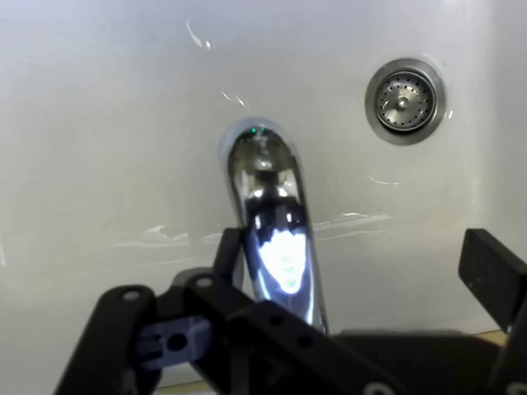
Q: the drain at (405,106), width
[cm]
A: Probably around 10.5 cm.
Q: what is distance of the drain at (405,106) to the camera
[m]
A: The drain at (405,106) sits about 0.525 m away.
